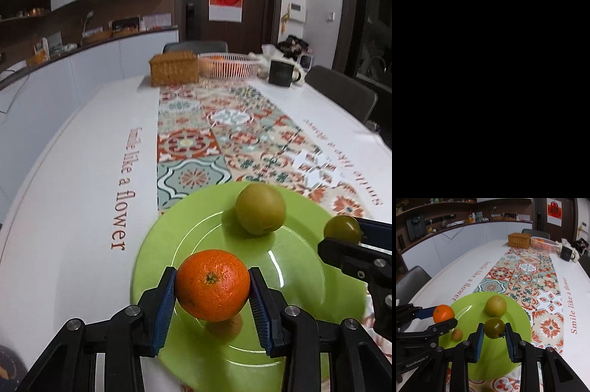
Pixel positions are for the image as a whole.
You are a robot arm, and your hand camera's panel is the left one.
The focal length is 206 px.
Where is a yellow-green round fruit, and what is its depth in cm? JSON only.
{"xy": [261, 208], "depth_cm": 17.8}
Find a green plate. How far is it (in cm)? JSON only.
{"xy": [298, 280], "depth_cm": 17.8}
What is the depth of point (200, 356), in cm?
13.0
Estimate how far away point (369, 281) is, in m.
0.079
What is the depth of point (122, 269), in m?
0.188
